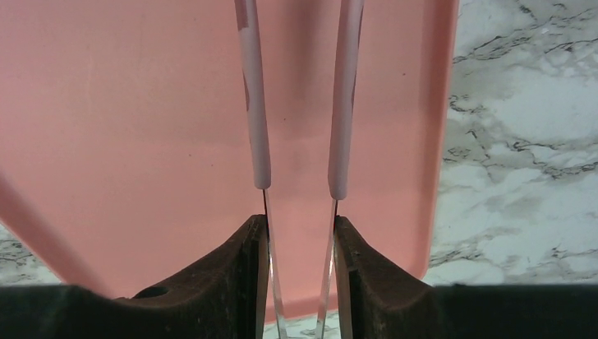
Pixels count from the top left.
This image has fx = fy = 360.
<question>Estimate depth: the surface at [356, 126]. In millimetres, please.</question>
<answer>177</answer>
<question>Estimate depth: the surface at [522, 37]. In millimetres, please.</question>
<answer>161</answer>
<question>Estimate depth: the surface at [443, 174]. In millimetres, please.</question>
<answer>208</answer>
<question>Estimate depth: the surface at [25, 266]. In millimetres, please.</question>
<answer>220</answer>
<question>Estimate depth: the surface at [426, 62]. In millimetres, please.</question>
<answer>158</answer>
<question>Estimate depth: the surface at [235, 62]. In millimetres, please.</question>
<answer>152</answer>
